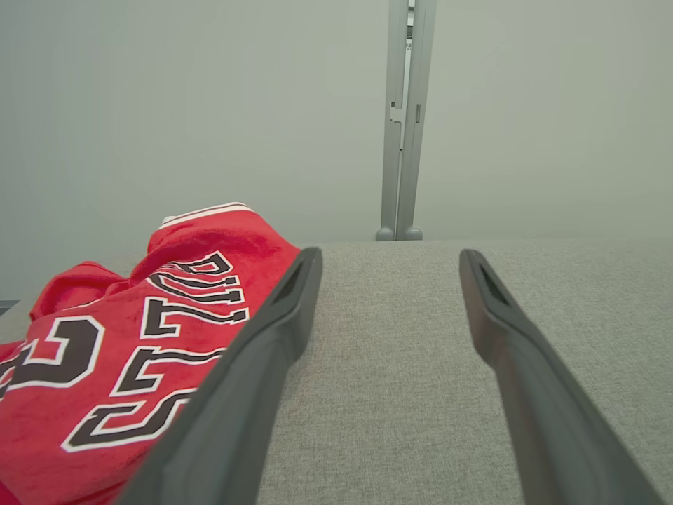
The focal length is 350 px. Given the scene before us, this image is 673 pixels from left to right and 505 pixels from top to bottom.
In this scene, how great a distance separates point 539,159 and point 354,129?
0.395 meters

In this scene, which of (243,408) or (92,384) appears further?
(92,384)

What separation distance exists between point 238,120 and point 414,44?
34.7 centimetres

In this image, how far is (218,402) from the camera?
6.4 cm

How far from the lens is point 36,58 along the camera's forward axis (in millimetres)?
597

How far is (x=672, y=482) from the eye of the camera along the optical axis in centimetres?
17.2

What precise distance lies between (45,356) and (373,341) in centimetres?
20.1

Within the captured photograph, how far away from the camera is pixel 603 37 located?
21.63 inches

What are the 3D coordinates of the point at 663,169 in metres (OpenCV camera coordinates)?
(0.739, -0.188, 0.667)

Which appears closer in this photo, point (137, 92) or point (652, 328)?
point (652, 328)

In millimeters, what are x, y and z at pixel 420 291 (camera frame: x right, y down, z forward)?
(84, 39, 334)

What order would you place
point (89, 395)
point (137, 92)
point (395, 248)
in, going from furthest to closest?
point (137, 92) > point (395, 248) > point (89, 395)

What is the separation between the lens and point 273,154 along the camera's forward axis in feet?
2.217

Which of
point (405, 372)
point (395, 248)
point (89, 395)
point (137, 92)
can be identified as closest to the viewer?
point (89, 395)

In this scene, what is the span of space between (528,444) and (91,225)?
0.881 meters

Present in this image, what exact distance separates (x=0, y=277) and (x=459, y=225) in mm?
1030

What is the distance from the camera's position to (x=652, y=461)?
0.600 ft

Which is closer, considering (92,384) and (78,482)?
(78,482)

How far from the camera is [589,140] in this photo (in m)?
0.642

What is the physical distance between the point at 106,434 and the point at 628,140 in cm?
92.4

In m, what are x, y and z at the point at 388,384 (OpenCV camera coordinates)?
(0.037, 0.094, 0.244)

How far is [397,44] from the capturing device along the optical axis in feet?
1.887

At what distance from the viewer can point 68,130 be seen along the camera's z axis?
25.89 inches
